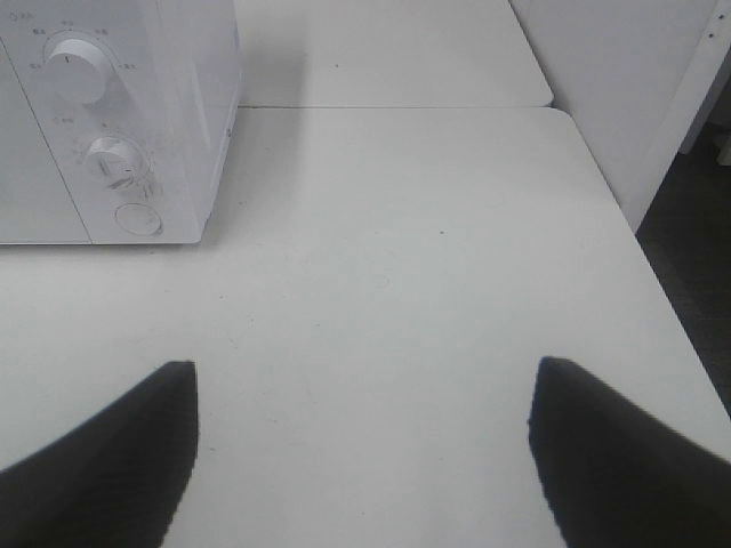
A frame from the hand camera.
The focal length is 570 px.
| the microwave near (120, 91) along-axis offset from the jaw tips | 30.6 centimeters. |
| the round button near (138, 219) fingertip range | 40.6 centimeters. |
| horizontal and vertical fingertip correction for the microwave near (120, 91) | 16.0 centimeters left, 3.4 centimeters up. |
